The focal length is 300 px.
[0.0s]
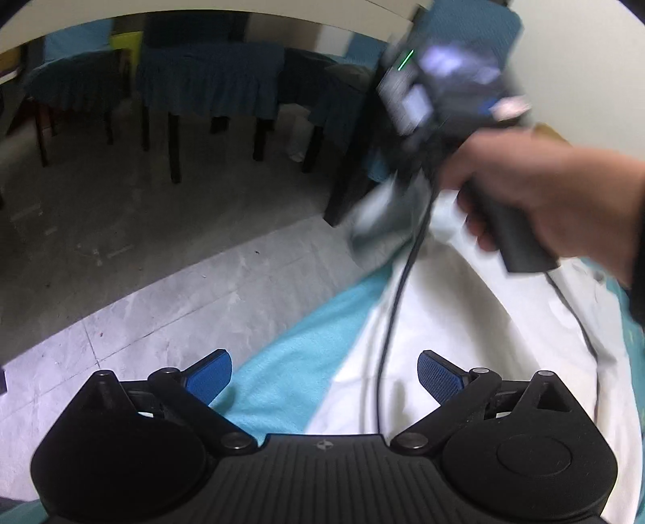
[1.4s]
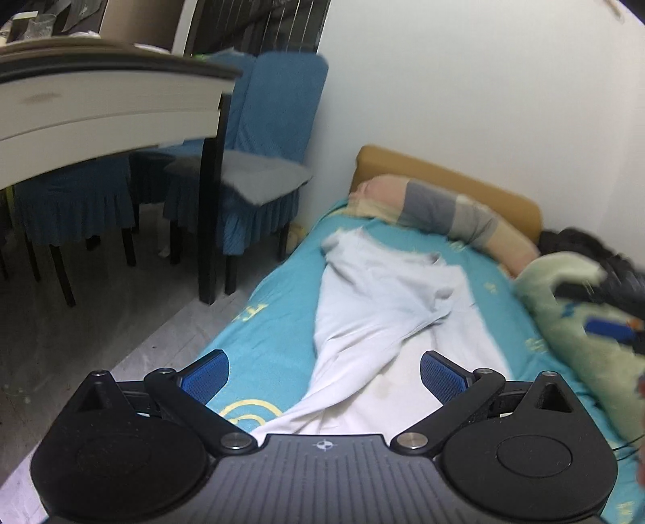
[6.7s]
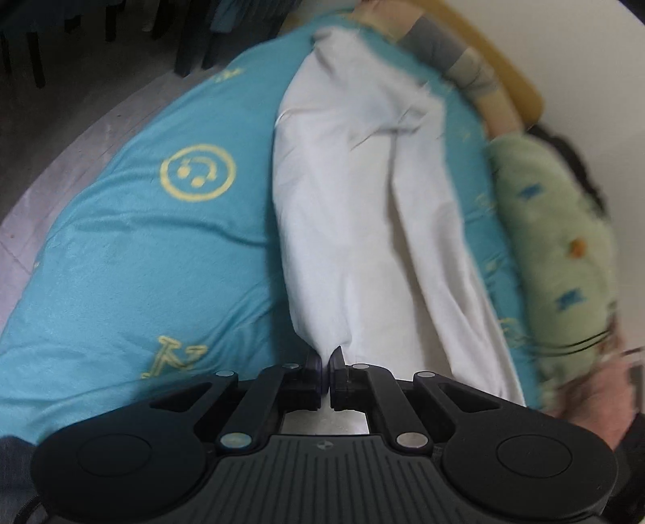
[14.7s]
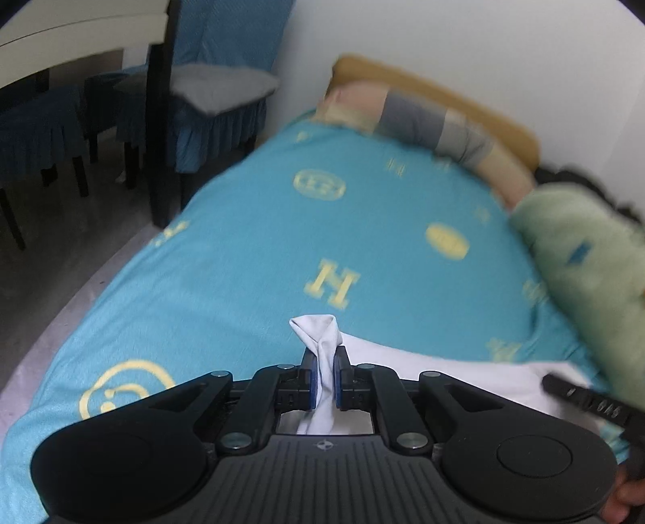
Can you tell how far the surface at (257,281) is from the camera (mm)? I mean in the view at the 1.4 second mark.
Roughly 1175 millimetres

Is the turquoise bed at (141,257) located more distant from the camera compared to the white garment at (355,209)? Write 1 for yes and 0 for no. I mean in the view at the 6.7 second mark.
0

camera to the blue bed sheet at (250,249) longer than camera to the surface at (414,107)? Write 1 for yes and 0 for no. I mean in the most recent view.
0

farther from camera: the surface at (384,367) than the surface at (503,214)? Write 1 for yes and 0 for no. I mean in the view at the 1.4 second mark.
0

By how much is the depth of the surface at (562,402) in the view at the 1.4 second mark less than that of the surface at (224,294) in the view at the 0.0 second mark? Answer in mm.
623 millimetres

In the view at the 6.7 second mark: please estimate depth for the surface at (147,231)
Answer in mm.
Roughly 240 millimetres

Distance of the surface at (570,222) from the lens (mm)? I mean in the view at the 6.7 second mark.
Roughly 449 millimetres

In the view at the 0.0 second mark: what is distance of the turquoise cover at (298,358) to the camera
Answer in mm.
Roughly 220 millimetres

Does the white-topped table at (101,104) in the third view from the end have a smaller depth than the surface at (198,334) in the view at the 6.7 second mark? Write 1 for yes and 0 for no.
0

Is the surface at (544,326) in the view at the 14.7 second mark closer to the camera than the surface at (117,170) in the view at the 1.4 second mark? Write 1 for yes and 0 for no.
1

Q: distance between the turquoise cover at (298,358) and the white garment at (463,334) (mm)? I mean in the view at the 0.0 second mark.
Roughly 150 millimetres

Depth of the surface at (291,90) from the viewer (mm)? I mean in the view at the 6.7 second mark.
Roughly 358 millimetres

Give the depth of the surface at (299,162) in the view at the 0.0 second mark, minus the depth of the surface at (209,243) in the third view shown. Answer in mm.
866 millimetres

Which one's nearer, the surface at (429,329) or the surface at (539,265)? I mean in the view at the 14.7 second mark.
The surface at (429,329)

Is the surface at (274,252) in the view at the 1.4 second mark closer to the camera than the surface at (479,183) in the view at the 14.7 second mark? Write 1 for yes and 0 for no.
0

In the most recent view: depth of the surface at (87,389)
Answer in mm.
Roughly 157 millimetres

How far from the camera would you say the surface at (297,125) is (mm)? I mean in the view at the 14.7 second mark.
Roughly 626 millimetres

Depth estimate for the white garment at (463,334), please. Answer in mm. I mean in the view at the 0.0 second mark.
Roughly 253 millimetres

